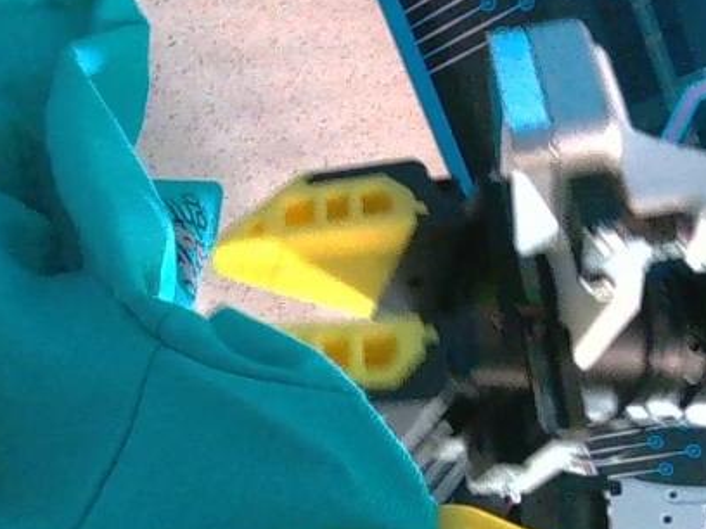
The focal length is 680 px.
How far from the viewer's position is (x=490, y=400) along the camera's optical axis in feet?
0.595

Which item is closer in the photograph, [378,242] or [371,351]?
[371,351]

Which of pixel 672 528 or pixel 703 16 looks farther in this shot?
pixel 703 16

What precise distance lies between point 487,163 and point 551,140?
0.660 metres

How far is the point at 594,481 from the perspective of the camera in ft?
1.509

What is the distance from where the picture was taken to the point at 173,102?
0.465 meters

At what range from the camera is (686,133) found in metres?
0.651

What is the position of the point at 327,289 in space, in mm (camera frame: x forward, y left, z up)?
(225, 8, -8)

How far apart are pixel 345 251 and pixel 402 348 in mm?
43

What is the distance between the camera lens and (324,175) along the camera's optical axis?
0.217 m

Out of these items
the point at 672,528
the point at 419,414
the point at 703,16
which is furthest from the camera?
the point at 703,16

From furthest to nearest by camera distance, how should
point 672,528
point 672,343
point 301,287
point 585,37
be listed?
point 672,528 > point 301,287 > point 672,343 > point 585,37

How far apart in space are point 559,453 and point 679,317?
0.064 meters

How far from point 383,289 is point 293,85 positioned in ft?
1.252

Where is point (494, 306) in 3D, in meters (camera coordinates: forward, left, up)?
(0.187, -0.040, -0.012)

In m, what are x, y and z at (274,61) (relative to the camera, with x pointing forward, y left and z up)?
(0.560, 0.062, 0.163)

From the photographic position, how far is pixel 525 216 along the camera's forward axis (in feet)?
0.479

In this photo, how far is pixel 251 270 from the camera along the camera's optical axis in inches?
8.50

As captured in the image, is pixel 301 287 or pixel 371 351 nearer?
pixel 371 351

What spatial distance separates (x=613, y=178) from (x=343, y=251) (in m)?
0.095

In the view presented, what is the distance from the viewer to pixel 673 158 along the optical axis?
0.140 meters

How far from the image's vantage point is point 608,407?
0.205 m

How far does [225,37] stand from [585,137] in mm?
441
